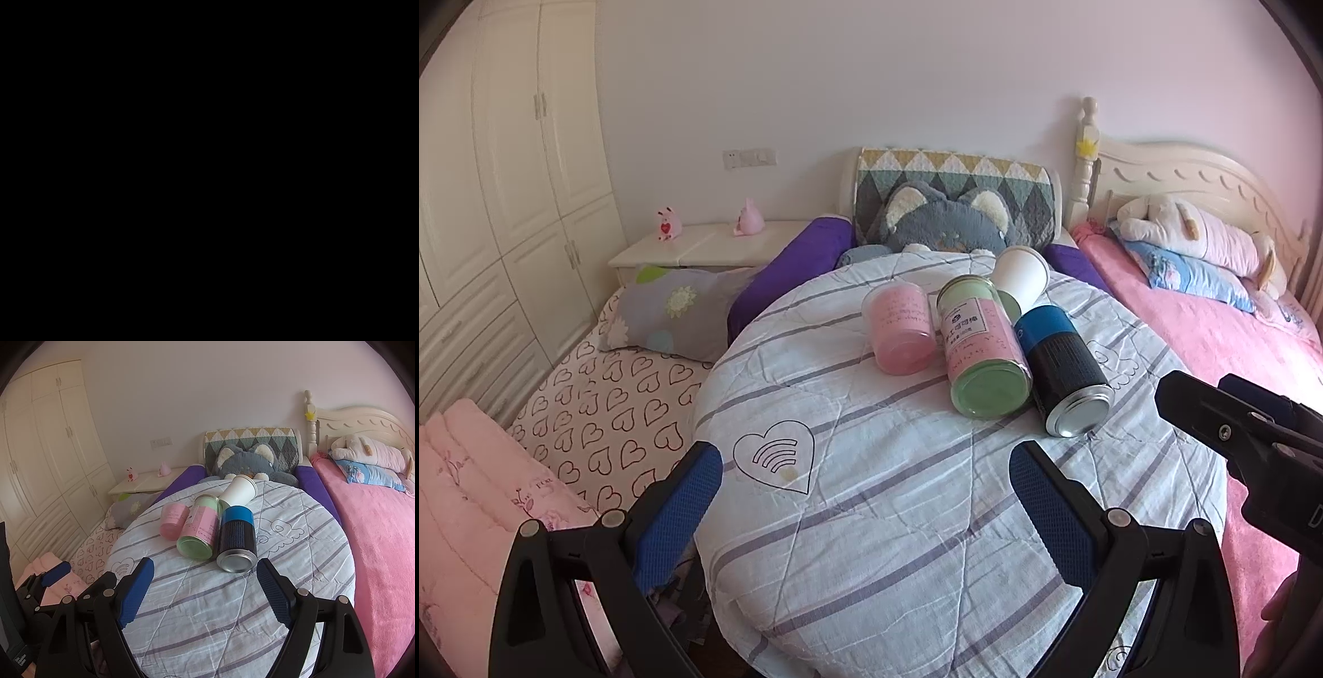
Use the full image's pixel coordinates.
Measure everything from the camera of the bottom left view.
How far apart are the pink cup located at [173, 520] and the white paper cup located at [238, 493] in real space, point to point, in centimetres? about 16.2 centimetres
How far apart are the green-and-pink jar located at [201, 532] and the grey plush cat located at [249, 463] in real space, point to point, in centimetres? about 77.0 centimetres
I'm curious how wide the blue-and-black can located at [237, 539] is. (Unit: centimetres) about 6.1 centimetres
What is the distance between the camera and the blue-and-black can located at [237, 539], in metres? about 0.237 metres
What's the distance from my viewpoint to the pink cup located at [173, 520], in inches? about 13.0 inches
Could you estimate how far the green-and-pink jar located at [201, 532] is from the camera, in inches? about 10.7 inches
